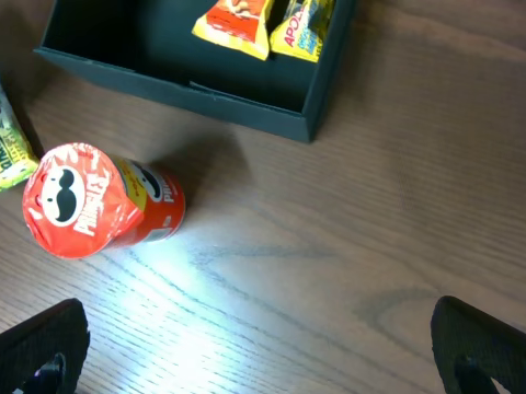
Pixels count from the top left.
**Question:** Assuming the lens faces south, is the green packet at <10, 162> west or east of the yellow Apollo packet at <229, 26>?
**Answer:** east

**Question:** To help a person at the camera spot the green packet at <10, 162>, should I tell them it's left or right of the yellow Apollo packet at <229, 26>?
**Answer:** left

